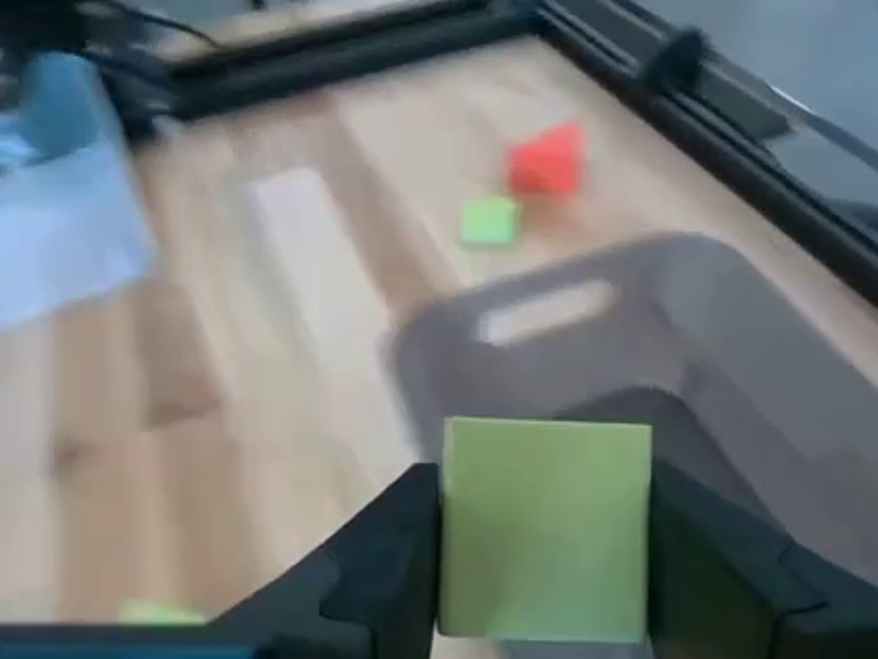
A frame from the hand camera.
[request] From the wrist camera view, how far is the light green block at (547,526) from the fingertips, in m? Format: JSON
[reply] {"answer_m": 0.016}
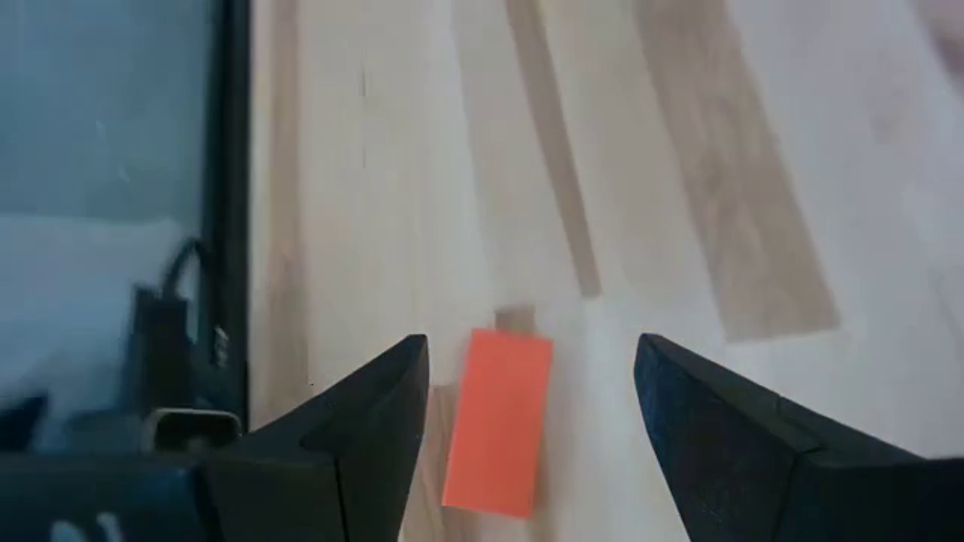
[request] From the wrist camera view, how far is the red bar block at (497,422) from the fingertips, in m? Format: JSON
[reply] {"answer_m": 0.066}
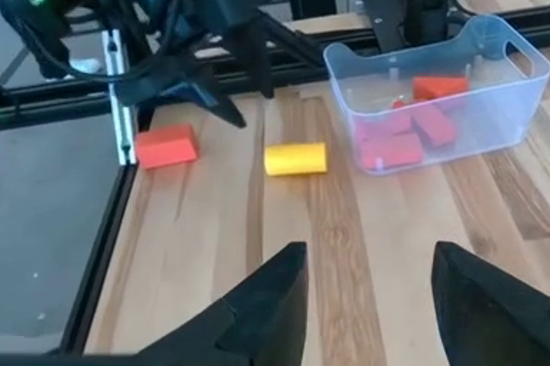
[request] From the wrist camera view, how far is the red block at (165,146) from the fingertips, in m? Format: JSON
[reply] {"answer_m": 0.430}
